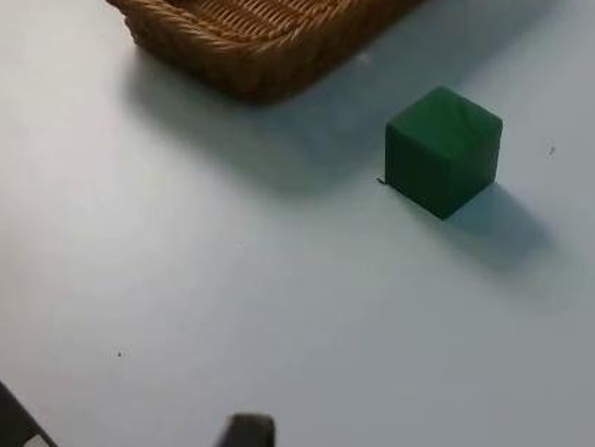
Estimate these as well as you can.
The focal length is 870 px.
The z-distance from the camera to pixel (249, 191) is 54.9 centimetres.
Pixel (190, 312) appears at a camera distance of 48.6 centimetres.
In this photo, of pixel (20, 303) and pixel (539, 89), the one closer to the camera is pixel (20, 303).
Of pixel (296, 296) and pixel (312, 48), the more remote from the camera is pixel (312, 48).
